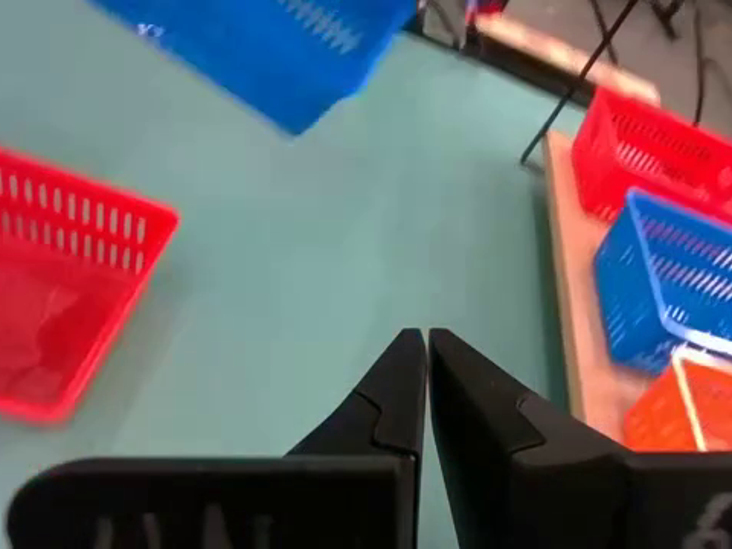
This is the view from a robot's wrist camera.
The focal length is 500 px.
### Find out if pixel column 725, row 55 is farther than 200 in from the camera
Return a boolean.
False

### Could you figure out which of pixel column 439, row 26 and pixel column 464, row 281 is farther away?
pixel column 439, row 26

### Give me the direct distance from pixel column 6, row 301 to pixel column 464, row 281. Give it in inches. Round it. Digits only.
10

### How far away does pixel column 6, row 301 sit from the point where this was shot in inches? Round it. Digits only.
10

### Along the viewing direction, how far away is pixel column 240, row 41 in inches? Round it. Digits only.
9

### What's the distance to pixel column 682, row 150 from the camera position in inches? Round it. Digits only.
16

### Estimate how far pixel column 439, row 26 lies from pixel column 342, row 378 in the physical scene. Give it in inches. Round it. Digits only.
16

